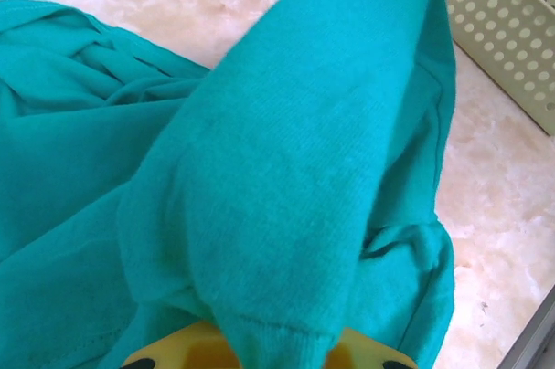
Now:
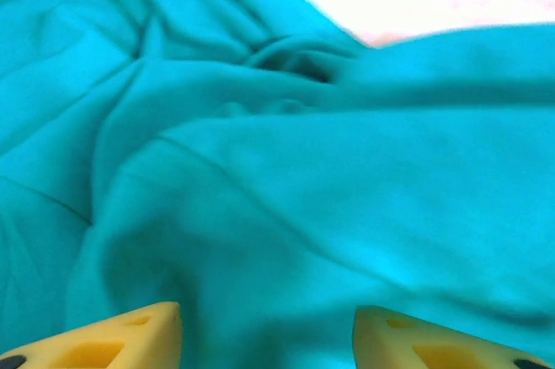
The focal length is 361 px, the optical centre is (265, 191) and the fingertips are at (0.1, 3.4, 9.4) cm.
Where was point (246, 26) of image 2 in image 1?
[98, 79]
